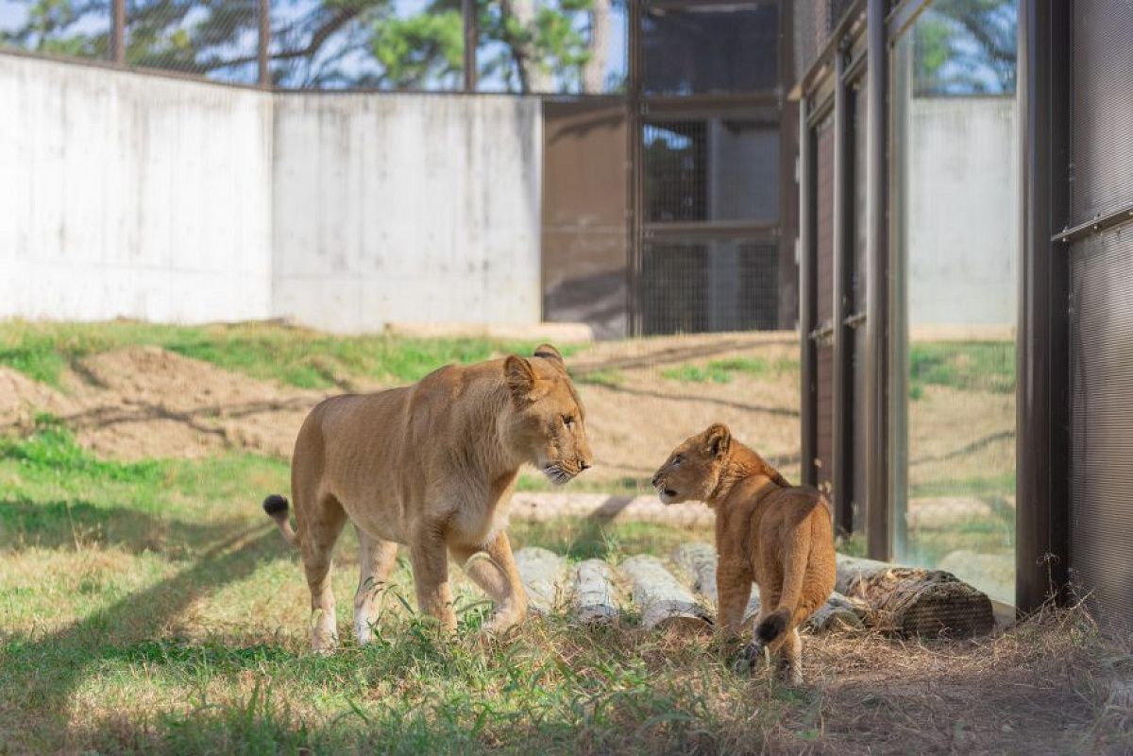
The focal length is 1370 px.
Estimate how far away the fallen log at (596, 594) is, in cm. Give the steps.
Opposite edges: (596, 558), (596, 621)
Actual span ≈ 32.8 cm
Apparent span = 621 − 558 = 63 px
Depth = focal length × actual span ÷ apparent span = 1370 × 32.8 ÷ 63 = 713.3 cm
